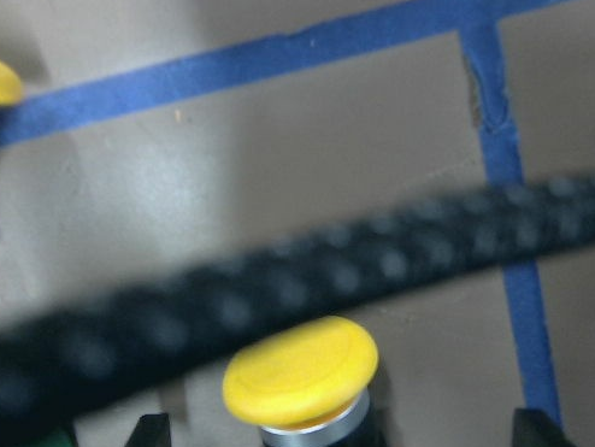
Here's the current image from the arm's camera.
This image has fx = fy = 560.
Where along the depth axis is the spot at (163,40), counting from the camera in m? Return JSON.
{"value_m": 0.138}
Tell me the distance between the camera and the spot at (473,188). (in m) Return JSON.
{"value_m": 0.150}
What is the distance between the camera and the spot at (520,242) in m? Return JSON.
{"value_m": 0.153}
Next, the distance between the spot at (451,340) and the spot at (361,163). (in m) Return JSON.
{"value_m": 0.057}
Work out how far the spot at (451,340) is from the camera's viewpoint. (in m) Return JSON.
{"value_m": 0.159}
